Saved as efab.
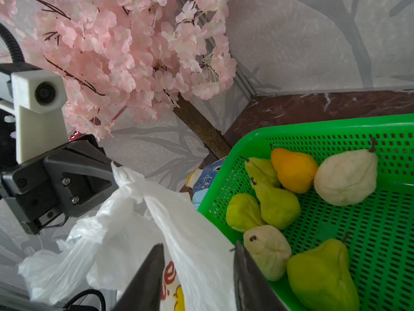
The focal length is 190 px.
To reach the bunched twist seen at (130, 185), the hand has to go left.
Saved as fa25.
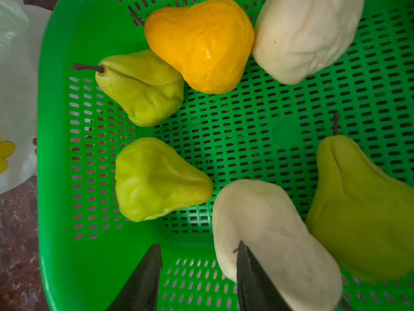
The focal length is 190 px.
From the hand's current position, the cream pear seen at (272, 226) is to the right.
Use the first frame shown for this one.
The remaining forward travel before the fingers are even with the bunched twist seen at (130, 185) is 55 millimetres.
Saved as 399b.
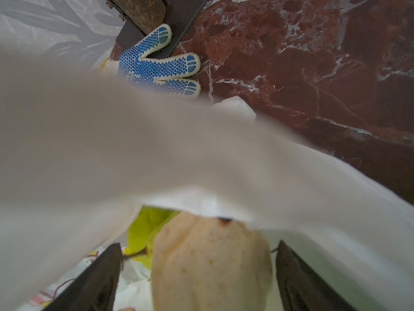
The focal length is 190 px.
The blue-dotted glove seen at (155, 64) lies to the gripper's left.
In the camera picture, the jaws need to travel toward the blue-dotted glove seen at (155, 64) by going up.
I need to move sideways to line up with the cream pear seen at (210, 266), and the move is 6 millimetres to the right.
